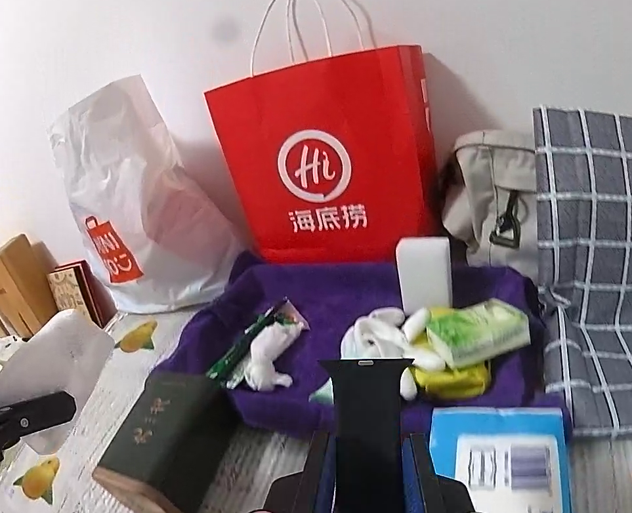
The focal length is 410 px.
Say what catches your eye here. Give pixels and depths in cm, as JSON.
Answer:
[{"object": "black watch strap", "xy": [369, 421], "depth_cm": 11.3}]

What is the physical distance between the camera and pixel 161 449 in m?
0.27

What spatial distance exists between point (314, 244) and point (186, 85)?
326 mm

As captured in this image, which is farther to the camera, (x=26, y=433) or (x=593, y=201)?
(x=593, y=201)

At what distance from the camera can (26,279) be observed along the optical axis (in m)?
0.85

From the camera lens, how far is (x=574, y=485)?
0.686 feet

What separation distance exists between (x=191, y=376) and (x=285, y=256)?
0.23 meters

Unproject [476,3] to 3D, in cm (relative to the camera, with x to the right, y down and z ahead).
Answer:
(17.1, -31.5, 39.0)

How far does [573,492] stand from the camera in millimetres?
204

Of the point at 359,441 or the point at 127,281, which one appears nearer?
the point at 359,441

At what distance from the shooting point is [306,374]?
37.9 centimetres

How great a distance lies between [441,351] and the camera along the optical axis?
0.994ft

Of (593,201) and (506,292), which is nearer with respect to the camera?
(593,201)

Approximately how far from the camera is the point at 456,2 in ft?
1.30

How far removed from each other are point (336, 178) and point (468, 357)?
245mm

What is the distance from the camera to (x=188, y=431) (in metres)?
0.28

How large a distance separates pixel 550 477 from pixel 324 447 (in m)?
0.17

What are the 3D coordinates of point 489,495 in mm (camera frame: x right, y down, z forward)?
(94, 128, 178)
